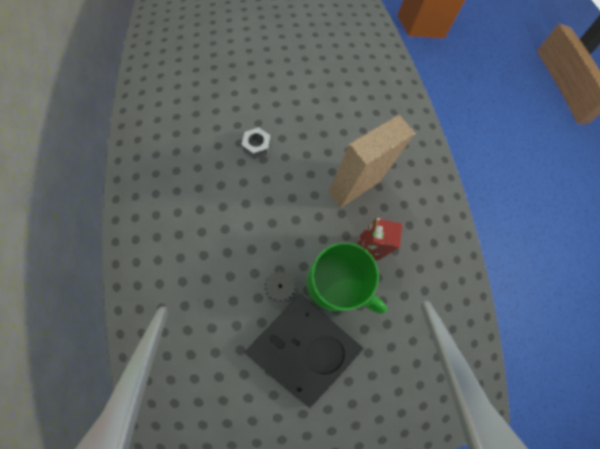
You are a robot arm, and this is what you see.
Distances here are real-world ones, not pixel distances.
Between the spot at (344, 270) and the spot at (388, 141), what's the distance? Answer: 188 millimetres
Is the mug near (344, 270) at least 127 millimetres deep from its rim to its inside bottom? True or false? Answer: False
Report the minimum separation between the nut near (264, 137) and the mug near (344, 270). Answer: 175 millimetres
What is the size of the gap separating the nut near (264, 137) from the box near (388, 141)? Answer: 109 millimetres
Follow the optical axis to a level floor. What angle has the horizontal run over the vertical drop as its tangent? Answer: 17°
